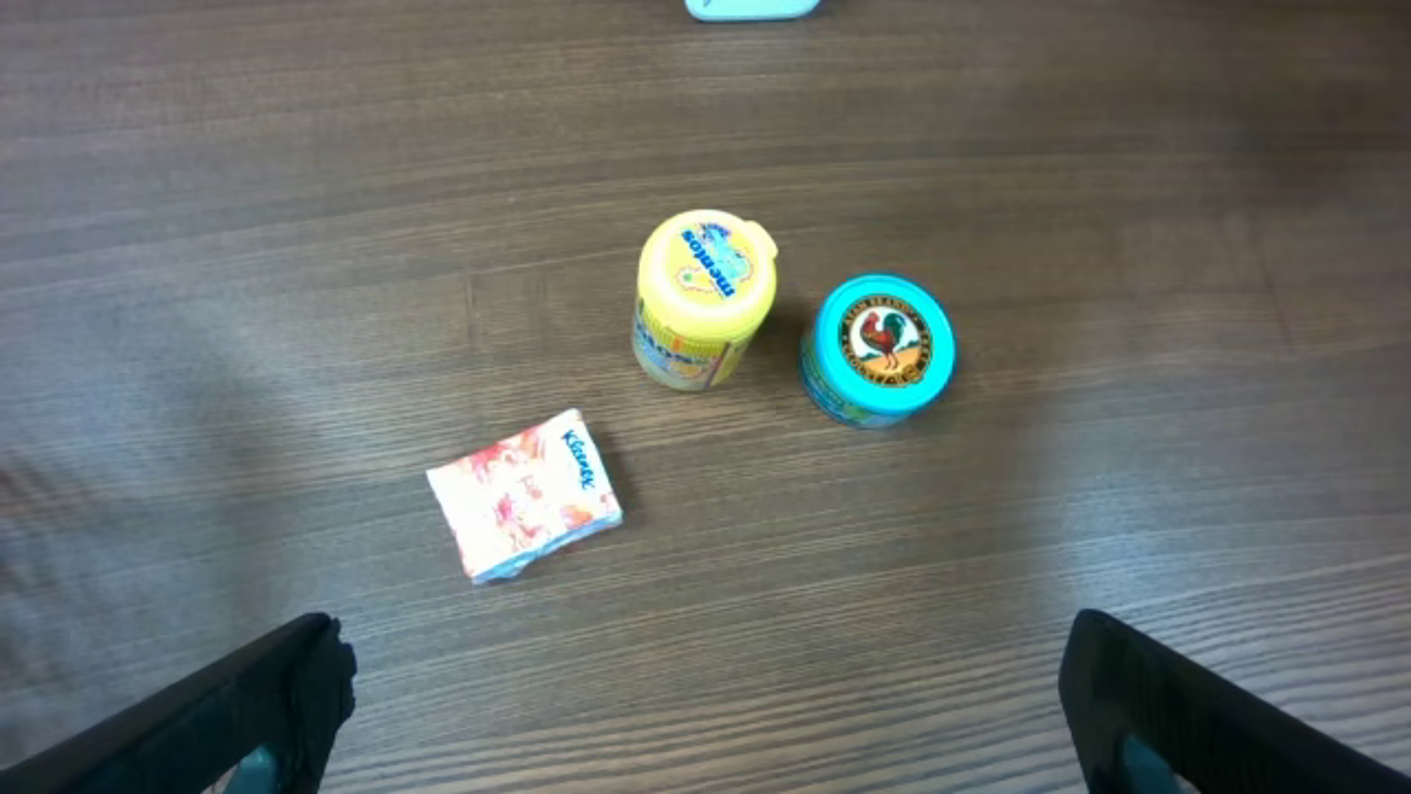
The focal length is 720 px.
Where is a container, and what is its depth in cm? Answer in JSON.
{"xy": [708, 279], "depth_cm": 28.3}
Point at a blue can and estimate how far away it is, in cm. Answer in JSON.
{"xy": [878, 340], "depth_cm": 35.6}
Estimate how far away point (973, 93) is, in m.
0.45
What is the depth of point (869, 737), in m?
0.33
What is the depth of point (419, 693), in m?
0.31
